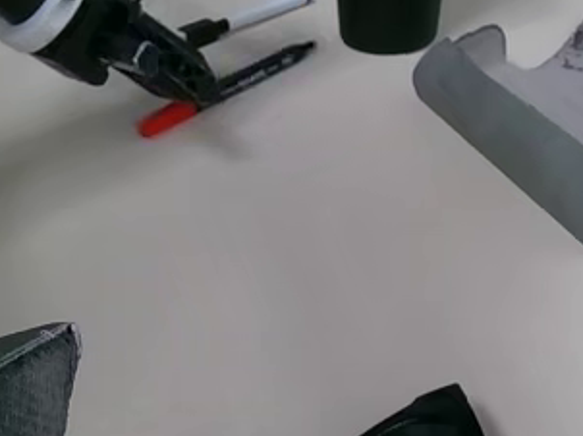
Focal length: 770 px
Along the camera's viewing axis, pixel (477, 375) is 266 mm out.
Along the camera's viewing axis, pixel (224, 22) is 494 mm out.
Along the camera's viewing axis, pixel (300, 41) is 495 mm out.
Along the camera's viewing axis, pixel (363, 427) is 251 mm out.
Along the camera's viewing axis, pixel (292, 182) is 373 mm out.
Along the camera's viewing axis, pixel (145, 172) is 386 mm out.
